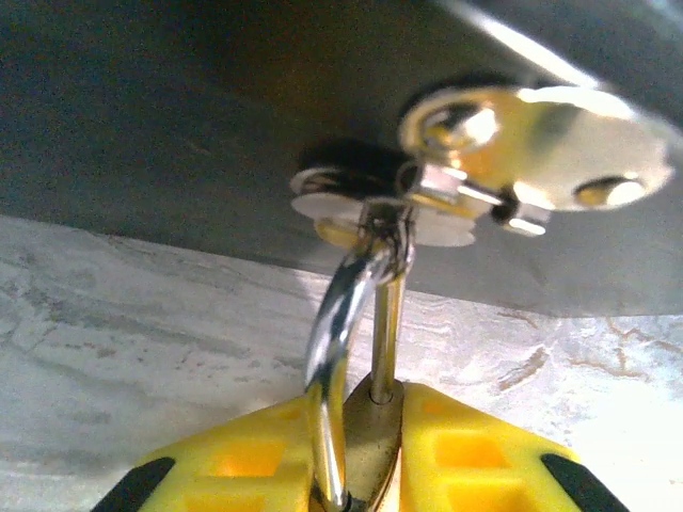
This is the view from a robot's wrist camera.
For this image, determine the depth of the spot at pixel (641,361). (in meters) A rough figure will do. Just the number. 0.16
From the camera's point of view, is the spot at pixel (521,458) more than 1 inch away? Yes
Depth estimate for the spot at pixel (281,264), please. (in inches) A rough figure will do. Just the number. 4
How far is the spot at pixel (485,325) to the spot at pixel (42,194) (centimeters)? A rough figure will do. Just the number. 11
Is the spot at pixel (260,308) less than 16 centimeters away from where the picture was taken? Yes
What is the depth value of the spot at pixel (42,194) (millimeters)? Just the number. 68
